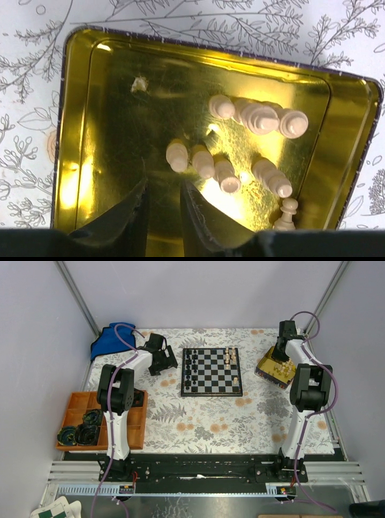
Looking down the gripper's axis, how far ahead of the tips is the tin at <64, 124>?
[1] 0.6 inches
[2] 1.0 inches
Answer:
2
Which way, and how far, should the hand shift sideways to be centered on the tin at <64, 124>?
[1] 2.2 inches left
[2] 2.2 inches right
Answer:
1
